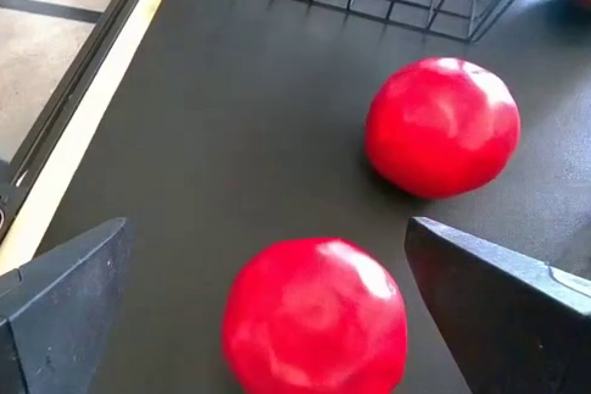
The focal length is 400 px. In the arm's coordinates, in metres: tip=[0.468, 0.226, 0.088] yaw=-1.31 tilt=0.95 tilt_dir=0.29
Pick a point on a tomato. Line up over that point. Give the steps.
Tomato: at (316, 314)
Going straight down, the gripper lands at: (277, 285)
Offset right in the picture ≈ 0.013 m
Offset up in the picture ≈ -0.011 m
Picture right, in the arm's axes = (cos(yaw), sin(yaw)) = (cos(-1.31), sin(-1.31)) = (0.258, -0.966)
Picture up, in the arm's axes = (-sin(yaw), cos(yaw)) = (0.966, 0.258)
Move = offset right × picture right + offset up × picture up = 0.013 × (0.258, -0.966) + (-0.011) × (0.966, 0.258) = (-0.007, -0.015) m
New position = tip + move = (0.468, 0.226) + (-0.007, -0.015) = (0.461, 0.211) m
Distance to move = √((-0.007)² + (-0.015)²) = 0.017 m
Lined up before moving (within 0.02 m)? 0.017 < 0.02, so yes
